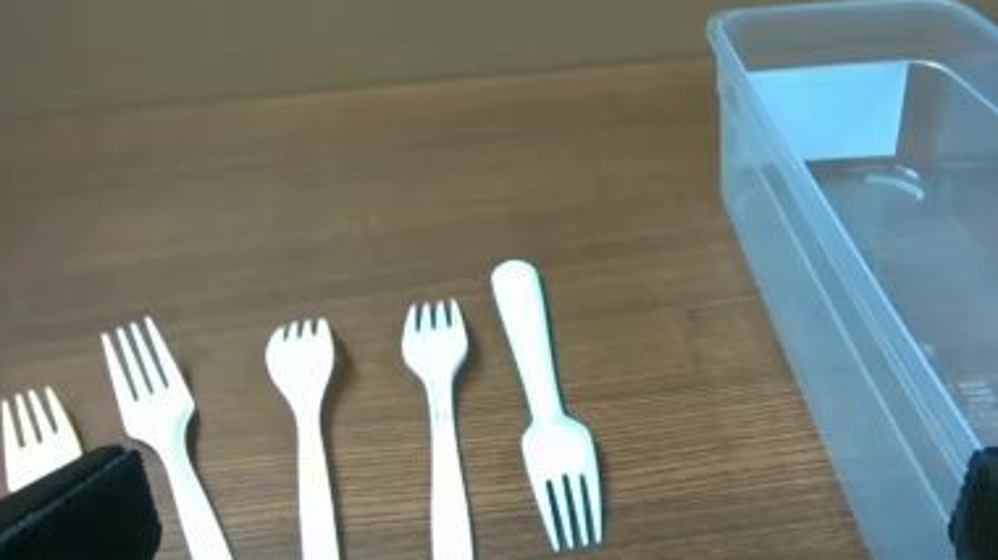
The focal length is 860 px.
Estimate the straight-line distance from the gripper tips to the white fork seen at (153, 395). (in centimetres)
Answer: 31.7 cm.
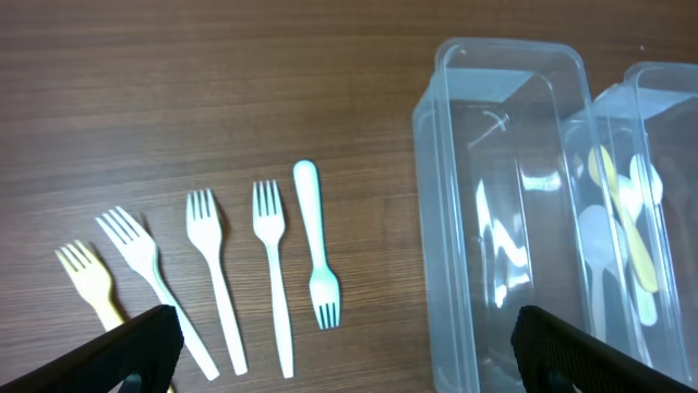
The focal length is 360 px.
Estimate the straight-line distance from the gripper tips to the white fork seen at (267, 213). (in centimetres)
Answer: 24.7 cm.
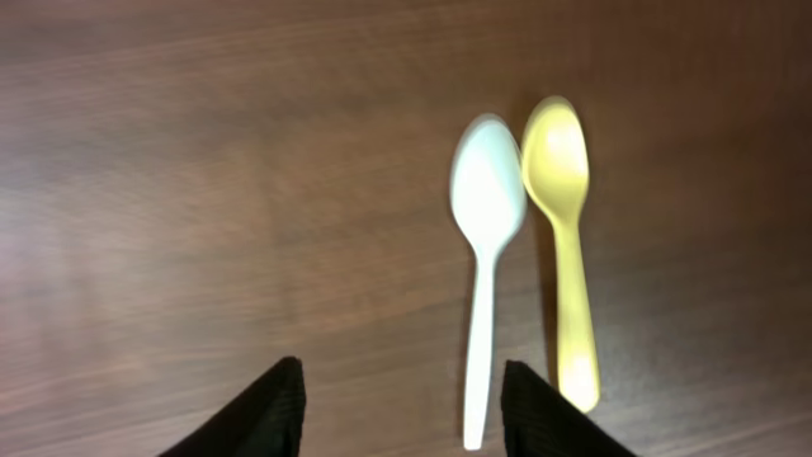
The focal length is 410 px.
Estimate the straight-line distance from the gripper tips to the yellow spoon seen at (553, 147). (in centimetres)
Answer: 14.3 cm.
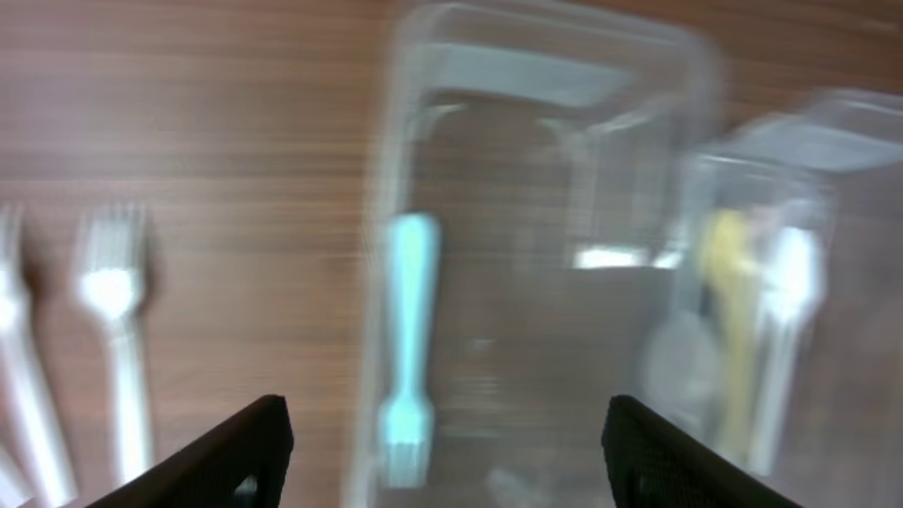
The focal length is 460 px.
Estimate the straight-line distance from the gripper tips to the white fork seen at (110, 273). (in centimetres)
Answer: 24.6 cm.
